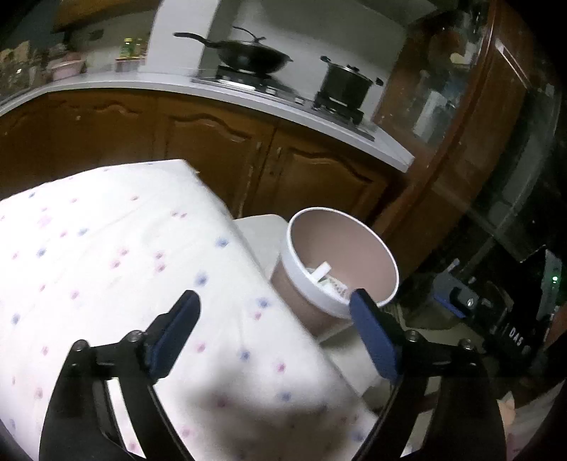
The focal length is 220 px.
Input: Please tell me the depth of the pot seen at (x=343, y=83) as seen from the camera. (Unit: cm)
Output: 70.9 cm.
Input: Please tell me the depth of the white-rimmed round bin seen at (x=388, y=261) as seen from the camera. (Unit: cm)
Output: 34.8 cm.
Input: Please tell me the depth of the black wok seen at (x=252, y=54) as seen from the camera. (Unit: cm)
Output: 65.1 cm.
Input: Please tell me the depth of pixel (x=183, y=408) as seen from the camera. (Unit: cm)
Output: 13.1 cm.
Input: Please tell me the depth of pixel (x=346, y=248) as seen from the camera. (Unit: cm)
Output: 42.6 cm.
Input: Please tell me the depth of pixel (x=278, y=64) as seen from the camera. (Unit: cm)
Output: 72.1 cm.
